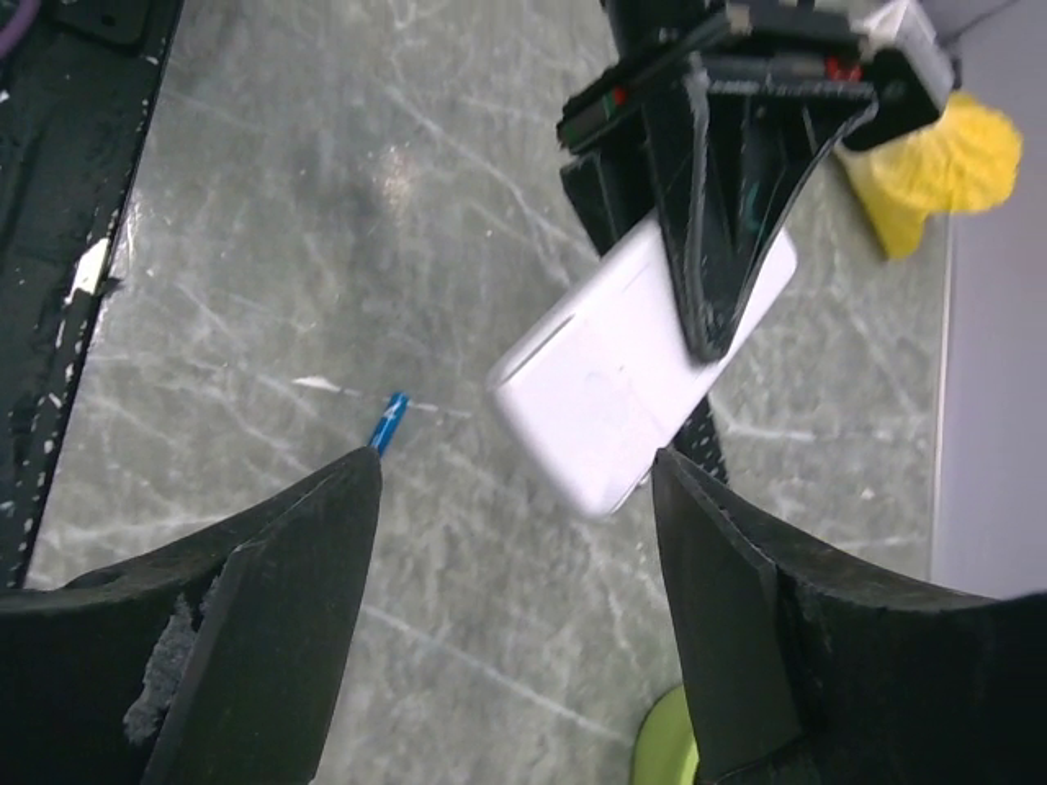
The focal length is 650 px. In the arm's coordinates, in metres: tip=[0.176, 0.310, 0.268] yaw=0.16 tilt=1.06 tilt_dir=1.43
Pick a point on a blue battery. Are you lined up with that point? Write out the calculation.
Blue battery: pixel (386, 426)
Spot straight below the gripper: (329, 465)
Offset right in the image ~ 0.031 m
Offset up in the image ~ 0.023 m
Image right, in the arm's axes = (cos(yaw), sin(yaw)) = (cos(0.16), sin(0.16)) = (0.987, 0.159)
Image up, in the arm's axes = (-sin(yaw), cos(yaw)) = (-0.159, 0.987)
Move = offset right * image right + offset up * image up = 0.031 * (0.987, 0.159) + 0.023 * (-0.159, 0.987) = (0.027, 0.028) m
Target = tip + move = (0.176, 0.310) + (0.027, 0.028) = (0.203, 0.338) m
Length of the move = sqrt(0.027**2 + 0.028**2) = 0.039 m
Lined up (within 0.02 m)? 0.039 >= 0.02, so no
